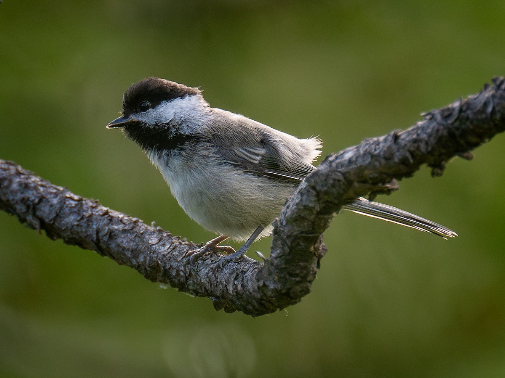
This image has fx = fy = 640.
In reality, the black-capped chickadee is 0.053 m wide.
The estimate for the length of the black-capped chickadee is 0.121 m.
The black-capped chickadee appears at a camera distance of 0.218 m.
